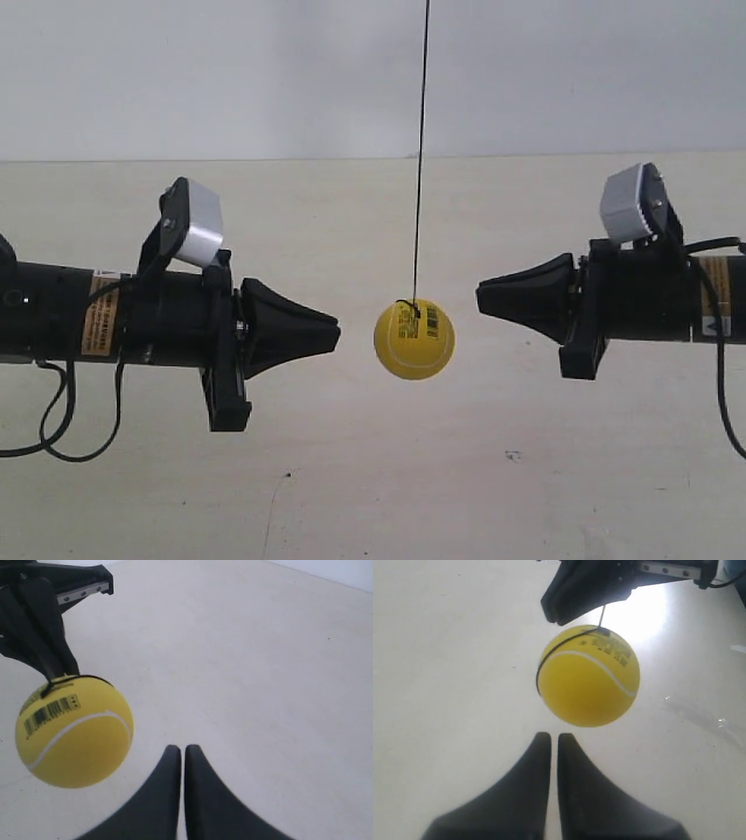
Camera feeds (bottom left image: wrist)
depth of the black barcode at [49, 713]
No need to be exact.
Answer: 140 millimetres
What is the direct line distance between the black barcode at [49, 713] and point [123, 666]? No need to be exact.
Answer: 299 millimetres
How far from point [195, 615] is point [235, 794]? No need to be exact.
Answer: 364 millimetres
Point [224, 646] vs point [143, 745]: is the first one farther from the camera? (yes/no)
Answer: Yes
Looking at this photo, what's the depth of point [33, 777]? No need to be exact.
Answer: 296 millimetres
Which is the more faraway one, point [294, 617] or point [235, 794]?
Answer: Point [294, 617]
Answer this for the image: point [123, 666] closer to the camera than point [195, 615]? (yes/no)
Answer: Yes
